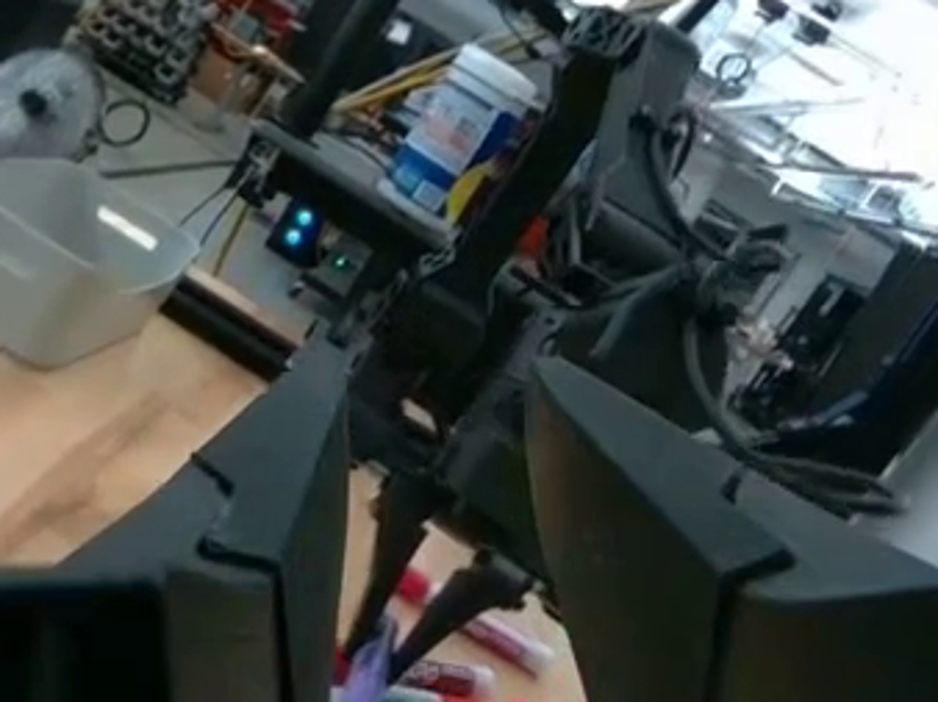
How far must the end effector move forward until its tips are level with the purple marker in cm? Answer: 25.3 centimetres
Does the purple marker lie on the left-hand or right-hand side of the gripper? Answer: left
